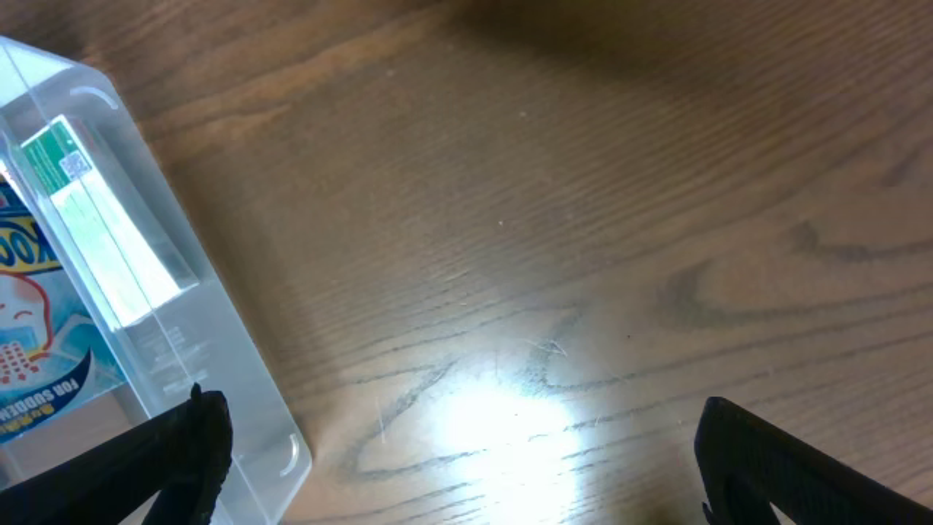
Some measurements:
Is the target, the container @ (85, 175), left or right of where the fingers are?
left

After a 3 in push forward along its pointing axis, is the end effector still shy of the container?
yep

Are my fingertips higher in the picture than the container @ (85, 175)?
nope

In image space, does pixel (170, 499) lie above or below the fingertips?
below

